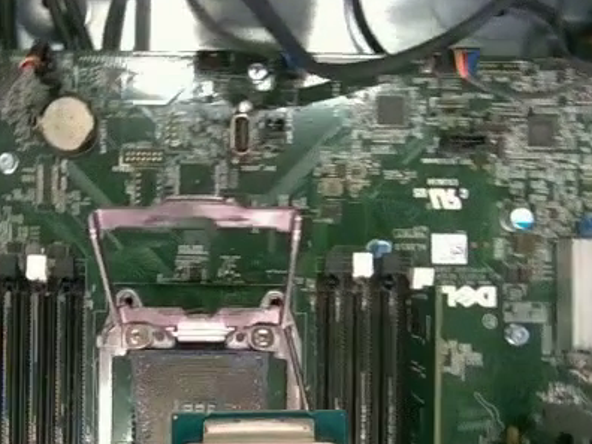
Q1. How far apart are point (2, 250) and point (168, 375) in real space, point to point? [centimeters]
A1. About 8.7cm, straight-line.

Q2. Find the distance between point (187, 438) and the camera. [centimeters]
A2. I'd say 14.3cm.

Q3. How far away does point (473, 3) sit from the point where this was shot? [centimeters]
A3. Estimated at 28.2cm.

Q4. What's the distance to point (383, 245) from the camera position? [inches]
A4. About 9.9in.

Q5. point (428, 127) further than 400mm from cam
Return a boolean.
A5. false

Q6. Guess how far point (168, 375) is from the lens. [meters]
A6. Depth: 0.233m.

